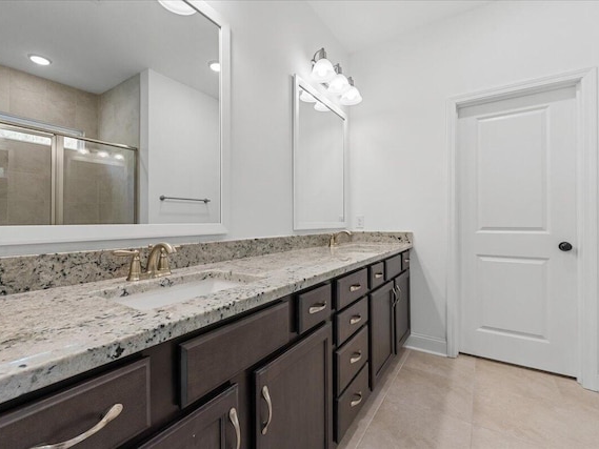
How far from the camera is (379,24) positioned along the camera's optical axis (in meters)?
2.45

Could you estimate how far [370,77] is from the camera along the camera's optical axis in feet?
8.98

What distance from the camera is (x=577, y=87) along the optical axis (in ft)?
6.66

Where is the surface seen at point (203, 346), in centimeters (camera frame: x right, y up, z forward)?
(-20, -25, 62)

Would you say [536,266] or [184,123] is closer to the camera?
[184,123]

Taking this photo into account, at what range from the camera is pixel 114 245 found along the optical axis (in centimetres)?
103

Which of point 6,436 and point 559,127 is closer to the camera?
point 6,436

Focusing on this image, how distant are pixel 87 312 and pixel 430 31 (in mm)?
2939

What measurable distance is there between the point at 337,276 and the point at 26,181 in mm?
1048

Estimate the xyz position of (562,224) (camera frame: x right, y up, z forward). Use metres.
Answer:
(1.74, 0.00, 2.09)

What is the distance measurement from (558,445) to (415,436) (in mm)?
632

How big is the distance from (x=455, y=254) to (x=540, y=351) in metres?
0.82

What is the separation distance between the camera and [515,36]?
2184mm

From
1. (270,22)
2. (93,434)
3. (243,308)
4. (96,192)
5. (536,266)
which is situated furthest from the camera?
(536,266)

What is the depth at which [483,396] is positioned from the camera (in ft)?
5.96

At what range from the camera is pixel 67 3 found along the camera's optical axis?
3.04 ft

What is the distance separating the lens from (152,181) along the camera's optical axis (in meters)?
1.16

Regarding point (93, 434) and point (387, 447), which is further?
point (387, 447)

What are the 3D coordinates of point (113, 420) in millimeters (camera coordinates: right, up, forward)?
(-293, -307, 467)

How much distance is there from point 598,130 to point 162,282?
2.56 meters

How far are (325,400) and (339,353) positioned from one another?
0.17 metres

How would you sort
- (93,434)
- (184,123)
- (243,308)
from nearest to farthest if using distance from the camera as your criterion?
(93,434) → (243,308) → (184,123)

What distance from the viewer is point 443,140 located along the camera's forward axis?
240 cm
